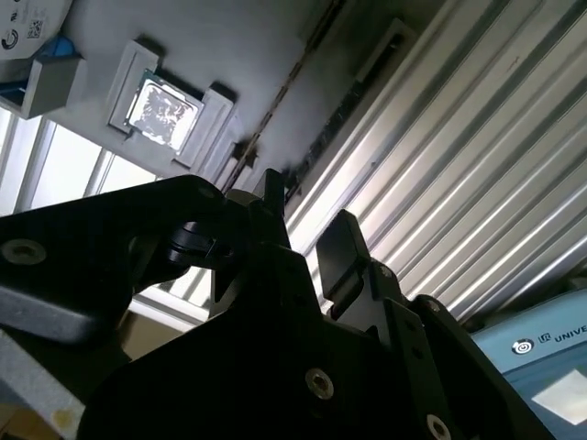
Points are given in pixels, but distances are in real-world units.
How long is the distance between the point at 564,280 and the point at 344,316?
0.934 ft

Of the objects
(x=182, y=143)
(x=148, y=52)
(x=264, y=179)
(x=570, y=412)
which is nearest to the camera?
(x=264, y=179)

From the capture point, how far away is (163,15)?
7.84 inches

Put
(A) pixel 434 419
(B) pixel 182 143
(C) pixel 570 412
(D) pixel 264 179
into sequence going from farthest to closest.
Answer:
1. (C) pixel 570 412
2. (B) pixel 182 143
3. (D) pixel 264 179
4. (A) pixel 434 419

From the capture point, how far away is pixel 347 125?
0.231m

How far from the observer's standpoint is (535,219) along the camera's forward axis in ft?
0.899

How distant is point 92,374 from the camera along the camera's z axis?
0.200 ft

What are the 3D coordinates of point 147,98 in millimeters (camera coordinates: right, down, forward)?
(-85, -71, 210)

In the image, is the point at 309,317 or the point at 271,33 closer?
the point at 309,317

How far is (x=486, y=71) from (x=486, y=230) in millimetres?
119

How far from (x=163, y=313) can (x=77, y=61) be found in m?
0.204

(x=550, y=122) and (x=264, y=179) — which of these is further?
(x=550, y=122)

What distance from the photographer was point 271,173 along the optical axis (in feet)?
0.462

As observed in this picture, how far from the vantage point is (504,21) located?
20.9 centimetres

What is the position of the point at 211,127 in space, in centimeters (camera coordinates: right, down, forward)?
(-5.0, -5.6, 22.2)

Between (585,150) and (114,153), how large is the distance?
1.051 feet

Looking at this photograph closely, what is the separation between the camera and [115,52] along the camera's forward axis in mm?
208

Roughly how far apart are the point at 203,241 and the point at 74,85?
0.179m

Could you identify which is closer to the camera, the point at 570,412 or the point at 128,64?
the point at 128,64

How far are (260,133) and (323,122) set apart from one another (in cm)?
4.0

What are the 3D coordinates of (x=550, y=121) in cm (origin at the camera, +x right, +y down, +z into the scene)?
(17.1, -6.5, 23.7)

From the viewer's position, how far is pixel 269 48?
0.681 ft

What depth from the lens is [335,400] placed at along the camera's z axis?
0.061 metres
